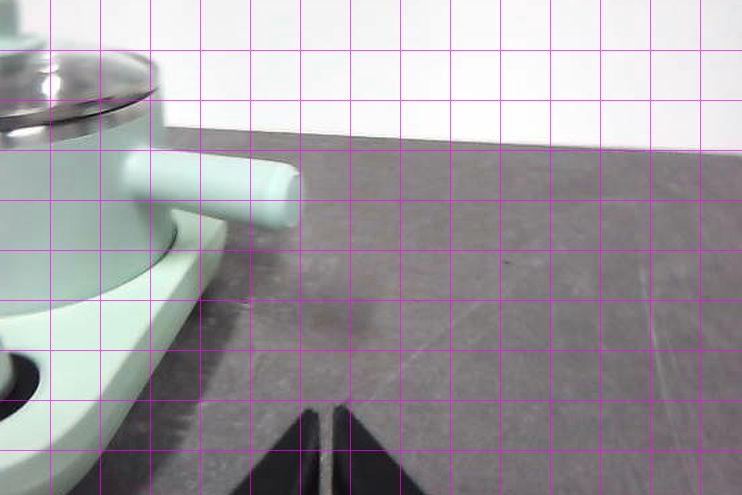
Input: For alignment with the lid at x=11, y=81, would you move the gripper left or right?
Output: left
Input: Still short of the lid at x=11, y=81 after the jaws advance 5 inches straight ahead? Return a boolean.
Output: true
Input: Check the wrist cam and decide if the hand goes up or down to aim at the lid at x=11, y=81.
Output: up
